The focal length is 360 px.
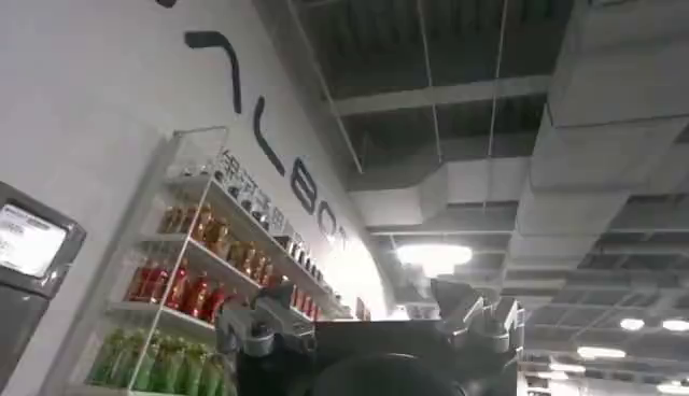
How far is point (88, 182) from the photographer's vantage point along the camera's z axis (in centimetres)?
161.3

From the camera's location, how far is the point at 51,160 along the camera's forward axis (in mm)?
1464

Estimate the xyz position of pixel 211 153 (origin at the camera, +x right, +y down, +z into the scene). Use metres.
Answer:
(-0.835, -0.315, 2.166)

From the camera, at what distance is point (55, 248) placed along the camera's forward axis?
61.2 cm

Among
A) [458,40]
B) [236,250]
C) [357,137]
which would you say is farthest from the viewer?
[357,137]

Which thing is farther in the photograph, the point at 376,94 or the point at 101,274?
the point at 376,94

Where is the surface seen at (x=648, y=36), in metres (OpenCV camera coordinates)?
(2.036, -1.146, 2.397)

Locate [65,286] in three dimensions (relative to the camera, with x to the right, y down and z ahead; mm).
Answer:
(-1191, 342, 1481)

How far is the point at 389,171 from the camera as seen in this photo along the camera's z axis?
18.550 ft

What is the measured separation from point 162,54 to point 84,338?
1.58 metres

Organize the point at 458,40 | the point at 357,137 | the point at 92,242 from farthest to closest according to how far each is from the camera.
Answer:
the point at 357,137
the point at 458,40
the point at 92,242

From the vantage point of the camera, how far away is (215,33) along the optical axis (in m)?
2.64

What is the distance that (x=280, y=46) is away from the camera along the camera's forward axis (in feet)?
12.21

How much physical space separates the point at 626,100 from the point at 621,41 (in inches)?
24.13

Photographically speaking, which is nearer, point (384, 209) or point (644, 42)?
point (644, 42)

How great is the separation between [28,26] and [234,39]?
1.64 m

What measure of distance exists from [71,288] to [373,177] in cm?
458.6

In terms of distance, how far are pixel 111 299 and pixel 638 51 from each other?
3.59 meters

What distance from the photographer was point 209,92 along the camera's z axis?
2531 millimetres

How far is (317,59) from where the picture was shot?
13.303ft

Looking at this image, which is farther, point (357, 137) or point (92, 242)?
point (357, 137)

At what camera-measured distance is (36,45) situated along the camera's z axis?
1436 mm

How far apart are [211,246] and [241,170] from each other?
99.1 cm
